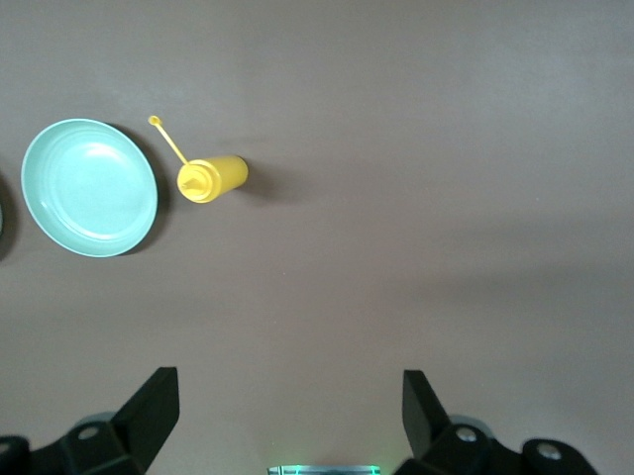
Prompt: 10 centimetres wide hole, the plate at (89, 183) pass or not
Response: No.

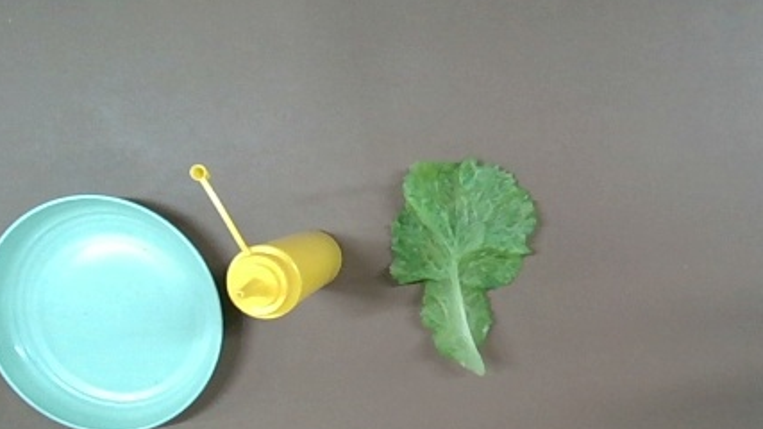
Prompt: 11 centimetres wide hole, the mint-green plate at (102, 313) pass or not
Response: No.

